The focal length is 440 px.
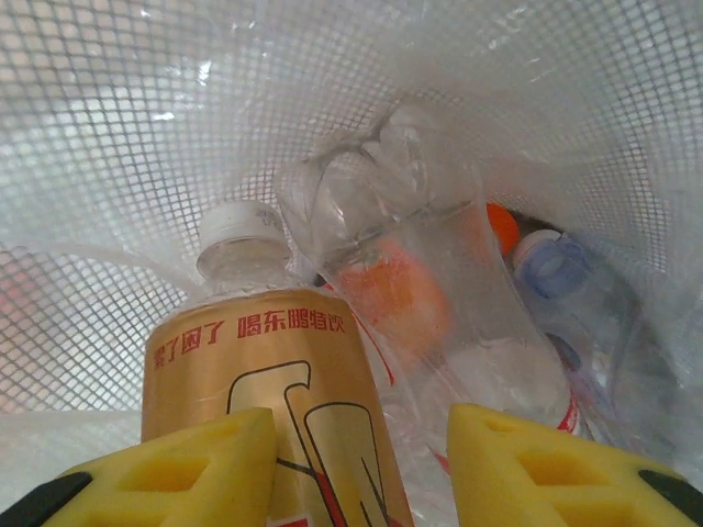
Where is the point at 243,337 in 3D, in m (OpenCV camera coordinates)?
(-0.025, 0.016, 0.100)

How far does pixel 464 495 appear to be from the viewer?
8.3 centimetres

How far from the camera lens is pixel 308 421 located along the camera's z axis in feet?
0.30

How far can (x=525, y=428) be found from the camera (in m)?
0.08

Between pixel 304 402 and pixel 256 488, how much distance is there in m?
0.02

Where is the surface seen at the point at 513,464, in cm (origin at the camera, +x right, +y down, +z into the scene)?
(2.4, 3.0, 6.5)

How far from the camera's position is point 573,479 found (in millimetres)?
70

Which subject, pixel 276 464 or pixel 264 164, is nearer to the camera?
pixel 276 464

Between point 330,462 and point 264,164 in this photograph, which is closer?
point 330,462

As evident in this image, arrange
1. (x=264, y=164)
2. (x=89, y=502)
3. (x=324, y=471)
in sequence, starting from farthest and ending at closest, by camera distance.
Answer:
(x=264, y=164) → (x=324, y=471) → (x=89, y=502)

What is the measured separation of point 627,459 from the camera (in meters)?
0.07

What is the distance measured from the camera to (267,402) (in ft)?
0.31

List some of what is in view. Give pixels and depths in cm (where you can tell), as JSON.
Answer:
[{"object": "gold-labelled bottle", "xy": [264, 362], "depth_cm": 9.7}, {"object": "blue cap", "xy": [555, 264]}]

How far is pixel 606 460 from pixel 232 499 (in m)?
0.06

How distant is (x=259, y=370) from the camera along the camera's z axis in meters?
0.10

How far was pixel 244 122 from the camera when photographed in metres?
0.26

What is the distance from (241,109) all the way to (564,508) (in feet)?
0.84
